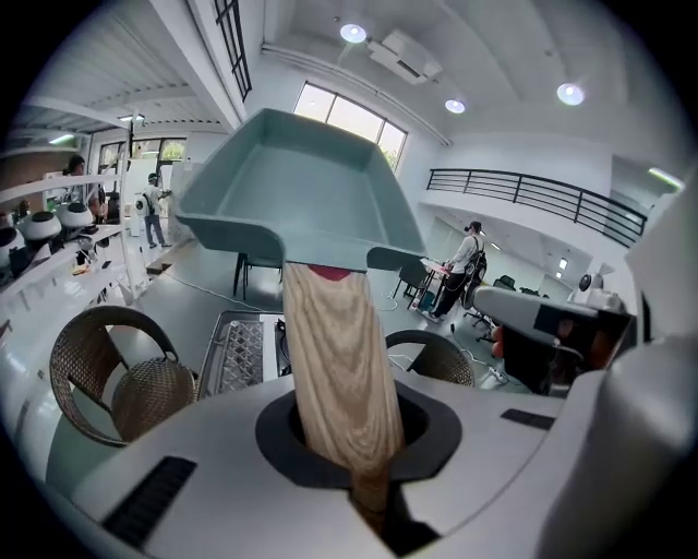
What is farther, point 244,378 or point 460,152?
point 460,152

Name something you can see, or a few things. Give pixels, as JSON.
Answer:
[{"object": "pan", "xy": [301, 192]}, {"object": "handle", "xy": [338, 371]}]

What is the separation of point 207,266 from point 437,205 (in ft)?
20.37

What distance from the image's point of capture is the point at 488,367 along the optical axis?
1.79m

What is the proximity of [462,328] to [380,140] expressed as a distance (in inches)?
225.23

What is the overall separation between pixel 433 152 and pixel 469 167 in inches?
63.72

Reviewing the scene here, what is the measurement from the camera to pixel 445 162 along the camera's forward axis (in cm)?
443.3

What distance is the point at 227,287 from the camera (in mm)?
1673

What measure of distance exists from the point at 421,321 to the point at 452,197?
4272mm

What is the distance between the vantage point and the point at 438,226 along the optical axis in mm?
6038

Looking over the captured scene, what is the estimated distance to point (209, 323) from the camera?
1147mm

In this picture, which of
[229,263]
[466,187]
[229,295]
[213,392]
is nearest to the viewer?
[213,392]

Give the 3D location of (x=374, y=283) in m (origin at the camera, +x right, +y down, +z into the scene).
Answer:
(0.473, 0.035, 3.314)

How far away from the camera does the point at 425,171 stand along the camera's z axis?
4906mm

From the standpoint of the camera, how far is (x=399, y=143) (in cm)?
445.3

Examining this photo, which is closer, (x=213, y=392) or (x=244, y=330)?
(x=213, y=392)

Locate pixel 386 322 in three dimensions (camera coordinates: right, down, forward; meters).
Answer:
(0.471, 0.548, 2.136)

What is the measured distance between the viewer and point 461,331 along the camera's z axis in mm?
2509
